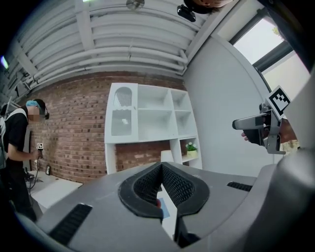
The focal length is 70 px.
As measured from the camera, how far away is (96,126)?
2.666 feet

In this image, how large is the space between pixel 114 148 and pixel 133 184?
96.8 centimetres

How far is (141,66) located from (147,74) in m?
0.208

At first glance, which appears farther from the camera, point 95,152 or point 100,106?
point 100,106

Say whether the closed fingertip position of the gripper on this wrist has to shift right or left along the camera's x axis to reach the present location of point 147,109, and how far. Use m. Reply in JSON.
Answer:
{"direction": "left", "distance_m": 0.132}

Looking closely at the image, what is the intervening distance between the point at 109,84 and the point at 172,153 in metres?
1.443

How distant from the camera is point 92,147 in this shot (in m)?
0.736

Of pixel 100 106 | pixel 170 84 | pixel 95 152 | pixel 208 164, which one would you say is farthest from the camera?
pixel 170 84

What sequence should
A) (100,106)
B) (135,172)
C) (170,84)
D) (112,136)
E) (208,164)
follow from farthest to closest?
(170,84) > (208,164) > (100,106) > (112,136) > (135,172)

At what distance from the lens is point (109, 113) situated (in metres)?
0.613

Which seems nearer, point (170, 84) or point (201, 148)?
point (201, 148)

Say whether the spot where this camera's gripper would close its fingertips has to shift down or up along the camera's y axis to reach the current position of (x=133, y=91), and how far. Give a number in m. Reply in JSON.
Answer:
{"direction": "up", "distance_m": 0.423}

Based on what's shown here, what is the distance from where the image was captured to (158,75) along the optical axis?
1339mm

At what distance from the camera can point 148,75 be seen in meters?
1.273

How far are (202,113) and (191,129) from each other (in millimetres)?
455

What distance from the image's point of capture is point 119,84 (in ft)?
2.328

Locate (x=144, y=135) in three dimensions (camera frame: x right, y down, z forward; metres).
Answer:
(-0.193, 0.121, 0.913)

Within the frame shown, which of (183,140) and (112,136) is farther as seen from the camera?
(183,140)

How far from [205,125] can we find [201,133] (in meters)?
0.179

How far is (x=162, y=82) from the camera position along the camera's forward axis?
1319 mm

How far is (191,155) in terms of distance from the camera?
31.92 inches

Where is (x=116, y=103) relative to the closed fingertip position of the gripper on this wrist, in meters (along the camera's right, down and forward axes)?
(-0.433, -0.270, 0.551)

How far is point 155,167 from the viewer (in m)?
0.088

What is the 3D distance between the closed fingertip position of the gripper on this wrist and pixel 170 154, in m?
0.738

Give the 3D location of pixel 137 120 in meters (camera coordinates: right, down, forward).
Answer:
(-0.209, -0.053, 0.677)

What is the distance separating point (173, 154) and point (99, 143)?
0.939m

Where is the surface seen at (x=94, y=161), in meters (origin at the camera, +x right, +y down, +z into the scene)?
(-0.818, 0.450, 0.705)
